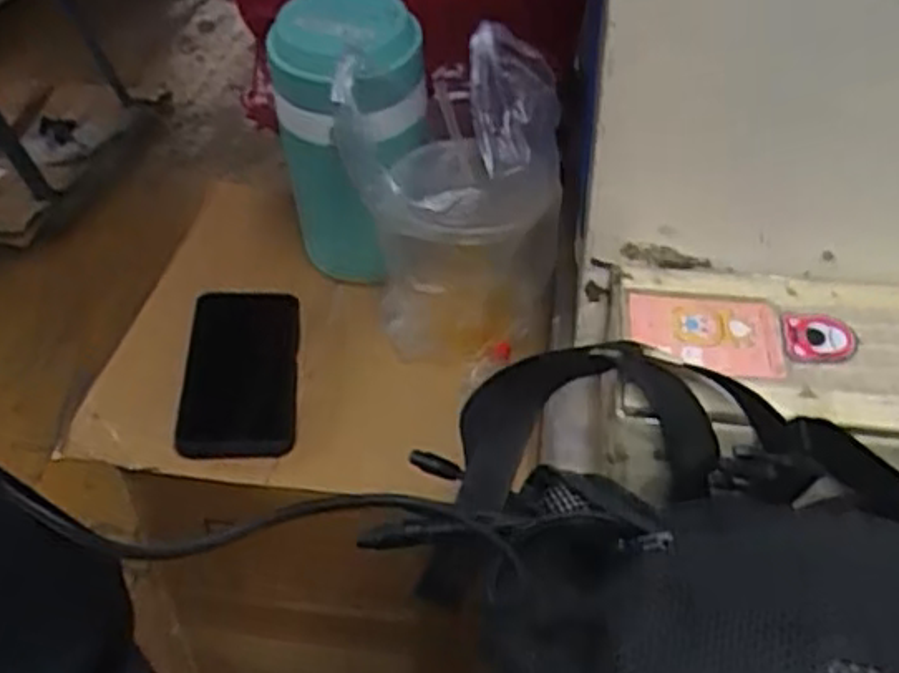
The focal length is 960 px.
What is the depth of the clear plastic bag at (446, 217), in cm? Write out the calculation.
Edges: (484, 22), (484, 365)
Real span ≈ 24.2 cm
Apparent span = 365 - 22 = 343 px
Depth = focal length * real span / apparent span = 960 * 24.2 / 343 = 67.7 cm
